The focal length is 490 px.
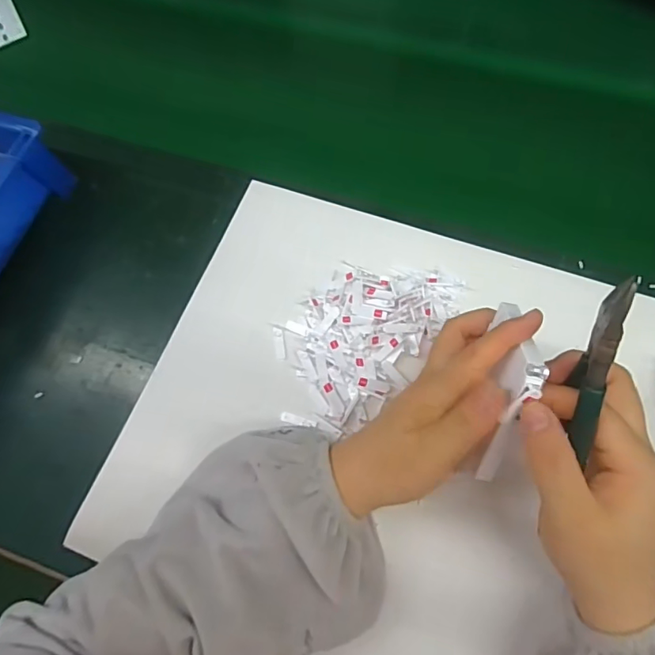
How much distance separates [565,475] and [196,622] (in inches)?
8.05

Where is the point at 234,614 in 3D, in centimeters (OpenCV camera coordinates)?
(-4.7, 14.9, 29.0)

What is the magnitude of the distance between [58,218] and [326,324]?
263mm

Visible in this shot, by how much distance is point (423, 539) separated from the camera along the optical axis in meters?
0.351

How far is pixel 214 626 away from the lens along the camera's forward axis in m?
0.289

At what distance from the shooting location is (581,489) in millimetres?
233

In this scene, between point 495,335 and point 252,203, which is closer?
point 495,335

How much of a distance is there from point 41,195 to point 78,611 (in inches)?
12.64

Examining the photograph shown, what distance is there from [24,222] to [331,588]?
0.377 meters

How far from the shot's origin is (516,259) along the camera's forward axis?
38.9 centimetres

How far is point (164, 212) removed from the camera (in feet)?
1.437

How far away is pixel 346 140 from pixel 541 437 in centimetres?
67.4

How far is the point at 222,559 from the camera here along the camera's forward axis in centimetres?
29.1

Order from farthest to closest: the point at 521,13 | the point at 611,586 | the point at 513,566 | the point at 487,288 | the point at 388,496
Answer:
1. the point at 521,13
2. the point at 487,288
3. the point at 513,566
4. the point at 388,496
5. the point at 611,586

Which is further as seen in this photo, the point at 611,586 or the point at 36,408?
the point at 36,408

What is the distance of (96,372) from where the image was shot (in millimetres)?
408

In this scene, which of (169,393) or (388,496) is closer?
(388,496)

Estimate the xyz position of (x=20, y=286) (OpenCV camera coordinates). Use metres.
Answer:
(-0.257, -0.039, 0.441)

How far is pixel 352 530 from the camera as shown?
11.88 inches

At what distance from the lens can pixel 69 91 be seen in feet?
1.799

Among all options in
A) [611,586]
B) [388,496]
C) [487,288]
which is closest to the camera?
[611,586]

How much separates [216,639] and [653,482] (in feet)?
0.778

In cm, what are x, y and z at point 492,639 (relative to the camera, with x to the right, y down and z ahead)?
(10.7, 19.5, 33.4)
